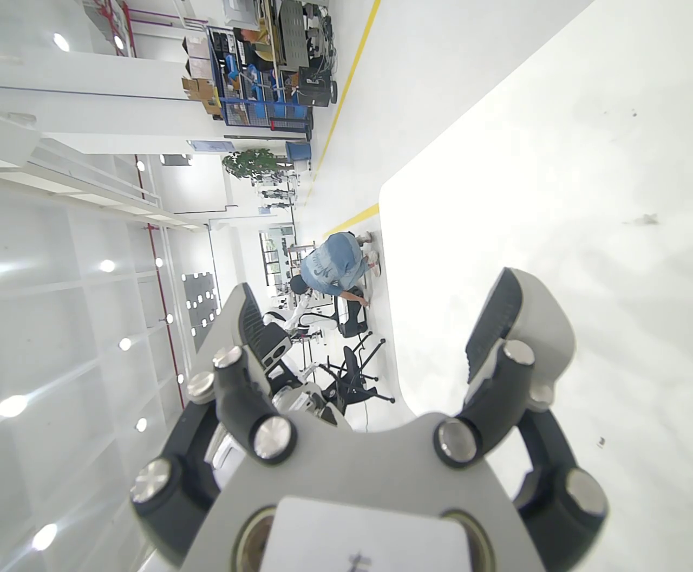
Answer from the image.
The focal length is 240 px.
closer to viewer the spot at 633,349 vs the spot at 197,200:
the spot at 633,349
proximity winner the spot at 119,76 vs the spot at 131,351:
the spot at 119,76
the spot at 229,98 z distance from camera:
3.97 meters
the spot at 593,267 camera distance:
0.22 meters
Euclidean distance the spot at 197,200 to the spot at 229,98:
3.09 meters
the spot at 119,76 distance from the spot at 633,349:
6.33 meters
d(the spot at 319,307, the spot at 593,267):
3.64 meters
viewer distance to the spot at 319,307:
3.68 meters
